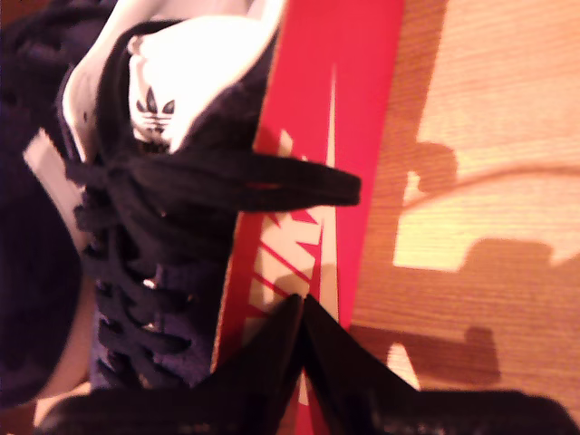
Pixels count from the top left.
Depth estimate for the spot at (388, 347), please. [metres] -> around 0.167m
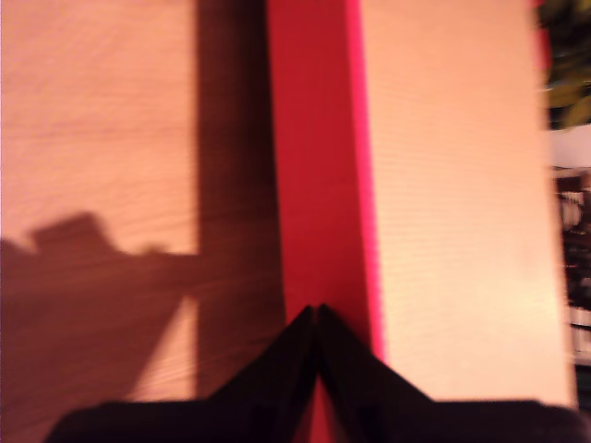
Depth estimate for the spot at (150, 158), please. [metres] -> around 0.165m
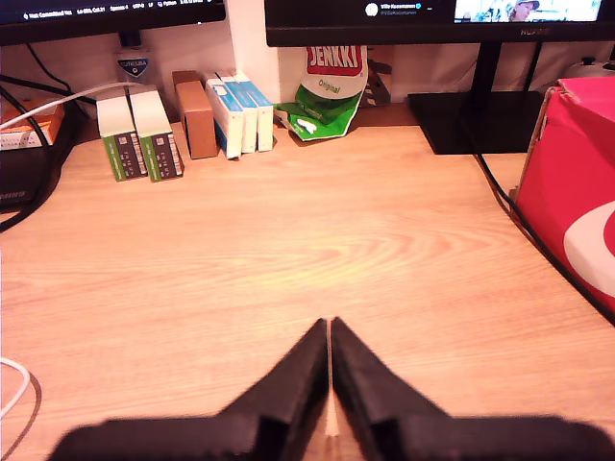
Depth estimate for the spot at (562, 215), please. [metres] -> around 0.326m
